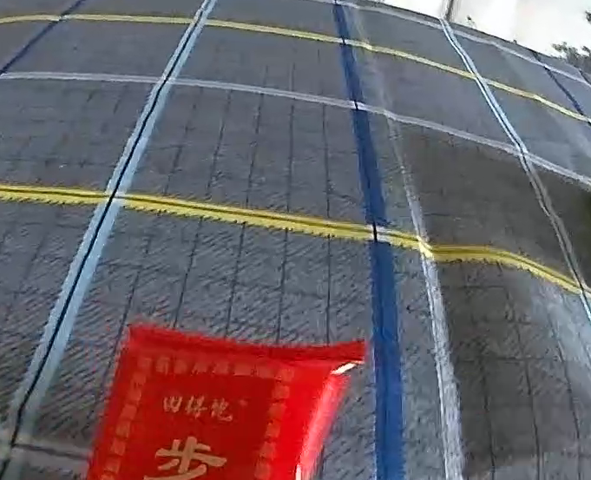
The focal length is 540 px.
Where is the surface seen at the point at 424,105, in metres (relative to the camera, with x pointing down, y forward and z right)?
(-0.084, 0.315, 0.081)

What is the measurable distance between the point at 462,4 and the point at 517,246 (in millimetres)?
897

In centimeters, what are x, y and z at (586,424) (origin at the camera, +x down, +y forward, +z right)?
(5.6, 16.3, 10.7)

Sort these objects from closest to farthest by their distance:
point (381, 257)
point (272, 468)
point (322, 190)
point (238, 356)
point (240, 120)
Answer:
point (272, 468) → point (238, 356) → point (381, 257) → point (322, 190) → point (240, 120)

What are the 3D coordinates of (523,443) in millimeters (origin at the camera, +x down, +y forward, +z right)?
(59, 152, 76)

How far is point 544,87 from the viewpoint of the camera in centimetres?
41.7

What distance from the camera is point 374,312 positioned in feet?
0.591

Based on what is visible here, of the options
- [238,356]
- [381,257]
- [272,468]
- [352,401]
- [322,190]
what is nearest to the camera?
[272,468]

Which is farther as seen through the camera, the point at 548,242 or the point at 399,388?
the point at 548,242

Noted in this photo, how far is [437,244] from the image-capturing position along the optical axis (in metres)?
0.216

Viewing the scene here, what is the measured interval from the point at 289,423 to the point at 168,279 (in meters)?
0.083

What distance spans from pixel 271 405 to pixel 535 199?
21.3 cm

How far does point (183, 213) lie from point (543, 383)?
5.77 inches

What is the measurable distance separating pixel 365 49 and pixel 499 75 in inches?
4.67

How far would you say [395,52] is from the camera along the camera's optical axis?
14.89 inches

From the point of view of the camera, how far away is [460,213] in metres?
0.236

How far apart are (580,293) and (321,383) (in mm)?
161

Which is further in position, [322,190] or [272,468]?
[322,190]

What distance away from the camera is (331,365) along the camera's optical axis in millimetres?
118

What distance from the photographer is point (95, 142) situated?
0.229 m

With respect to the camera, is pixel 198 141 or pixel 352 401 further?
pixel 198 141

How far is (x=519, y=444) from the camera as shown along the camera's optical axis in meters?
0.152

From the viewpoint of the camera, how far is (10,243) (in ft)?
0.576
